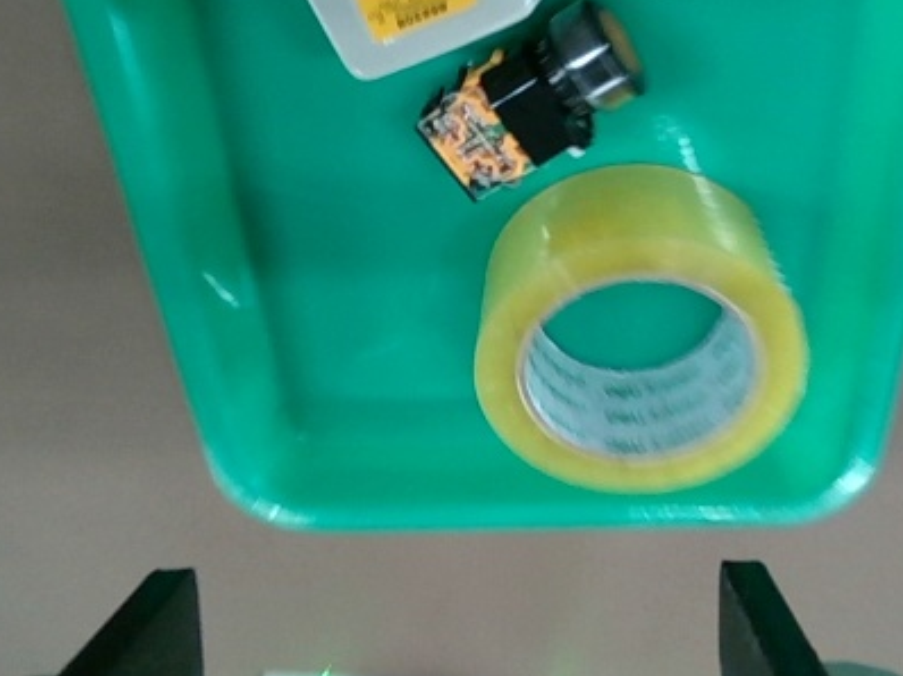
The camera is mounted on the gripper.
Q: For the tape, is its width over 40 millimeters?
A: Yes.
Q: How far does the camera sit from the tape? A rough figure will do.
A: 325 millimeters.
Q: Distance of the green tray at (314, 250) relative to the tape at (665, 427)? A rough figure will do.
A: 146 millimeters.
